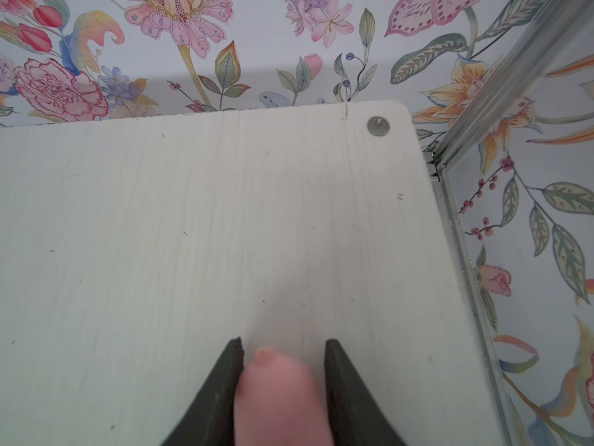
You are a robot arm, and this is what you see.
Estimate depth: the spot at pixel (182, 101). About 45.1 centimetres from the camera.
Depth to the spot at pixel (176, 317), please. Somewhere near 10.9 centimetres.
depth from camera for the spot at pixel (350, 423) About 6.6 centimetres from the camera.
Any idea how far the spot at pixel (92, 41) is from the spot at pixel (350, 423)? Around 52.8 centimetres, point to point.
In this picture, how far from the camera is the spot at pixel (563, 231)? Maybe 34.2 centimetres.
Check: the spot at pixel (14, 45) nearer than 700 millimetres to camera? yes
